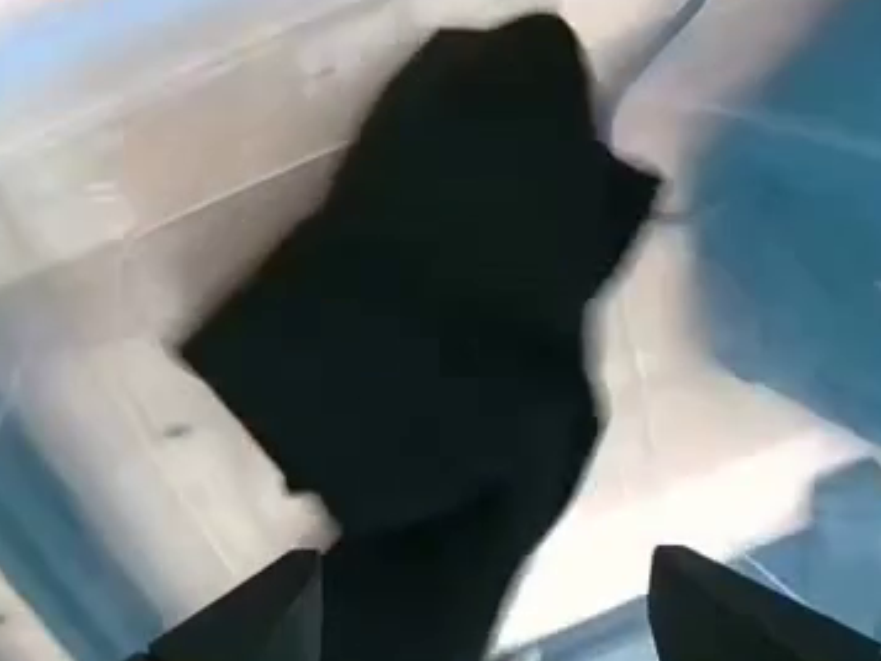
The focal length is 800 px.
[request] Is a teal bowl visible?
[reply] no
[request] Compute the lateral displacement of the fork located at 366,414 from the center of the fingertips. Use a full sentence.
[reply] I can't answer that: there isn't a fork in the photo.
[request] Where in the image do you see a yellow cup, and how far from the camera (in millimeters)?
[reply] No yellow cup in view, so I can't say.
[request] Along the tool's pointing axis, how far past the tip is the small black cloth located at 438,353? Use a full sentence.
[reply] The forward distance from the fingertips along the gripper's axis to the small black cloth located at 438,353 is 110 mm.
